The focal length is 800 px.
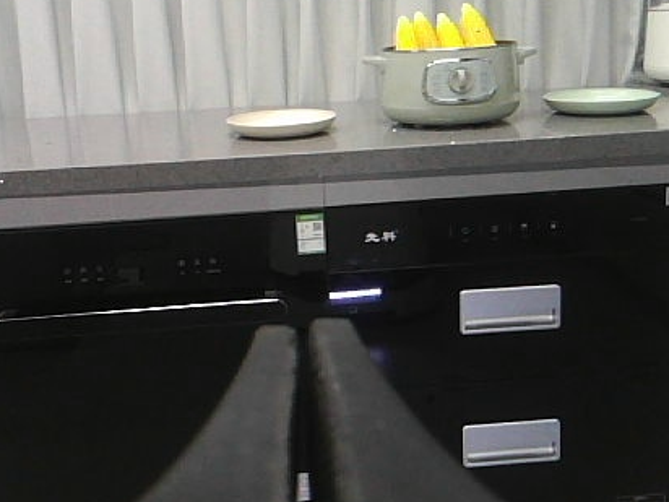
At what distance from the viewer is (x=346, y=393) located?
0.318ft

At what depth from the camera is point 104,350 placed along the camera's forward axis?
1259mm

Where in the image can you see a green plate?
[601, 101]

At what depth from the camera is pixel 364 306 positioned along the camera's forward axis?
1.292m

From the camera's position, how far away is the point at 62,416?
1284 mm

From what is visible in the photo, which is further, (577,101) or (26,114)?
(26,114)

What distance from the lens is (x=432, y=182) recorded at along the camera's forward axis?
1.243 m

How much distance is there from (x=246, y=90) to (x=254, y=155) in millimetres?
618

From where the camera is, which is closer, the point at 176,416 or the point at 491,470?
the point at 176,416

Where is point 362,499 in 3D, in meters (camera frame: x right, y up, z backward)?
(0.003, -0.022, -0.077)

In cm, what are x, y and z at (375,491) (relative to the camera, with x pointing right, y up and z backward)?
(0.4, -2.2, -7.8)

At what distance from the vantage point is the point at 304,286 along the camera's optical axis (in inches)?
50.07

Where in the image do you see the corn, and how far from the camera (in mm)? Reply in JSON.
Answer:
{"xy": [444, 31], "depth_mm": 1458}

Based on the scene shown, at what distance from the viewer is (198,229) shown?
1228 mm

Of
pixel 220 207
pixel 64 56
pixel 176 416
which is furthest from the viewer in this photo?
pixel 64 56

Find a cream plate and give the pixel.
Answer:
(281, 122)

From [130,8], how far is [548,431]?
118.8 cm

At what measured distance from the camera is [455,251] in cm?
128.0

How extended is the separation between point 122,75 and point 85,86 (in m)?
0.085

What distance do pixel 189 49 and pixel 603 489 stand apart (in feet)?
3.888
